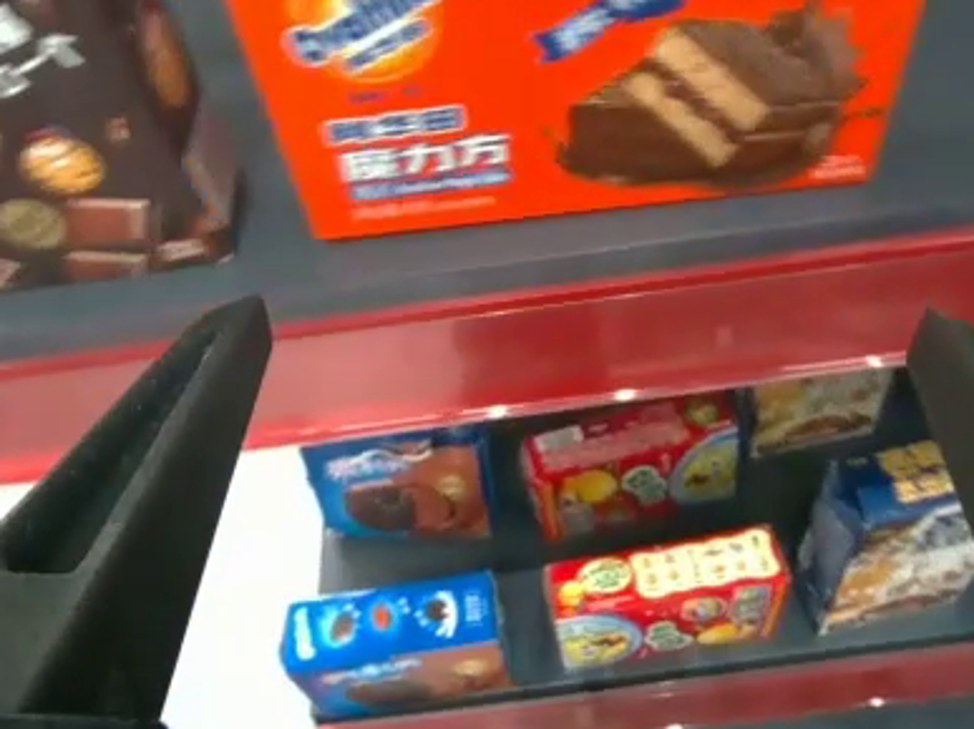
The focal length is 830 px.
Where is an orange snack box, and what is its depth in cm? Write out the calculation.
Position in the image: (688, 594)
Edges: (554, 619), (789, 576)
Apparent size = √((789 − 554)² + (619 − 576)²) = 239 px
Actual size ≈ 12.1 cm
Distance from the camera = focal length × actual size ÷ apparent size = 830 × 12.1 ÷ 239 = 42.0 cm
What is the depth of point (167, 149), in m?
0.186
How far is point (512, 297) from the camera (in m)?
0.203
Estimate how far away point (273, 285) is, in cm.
20.9
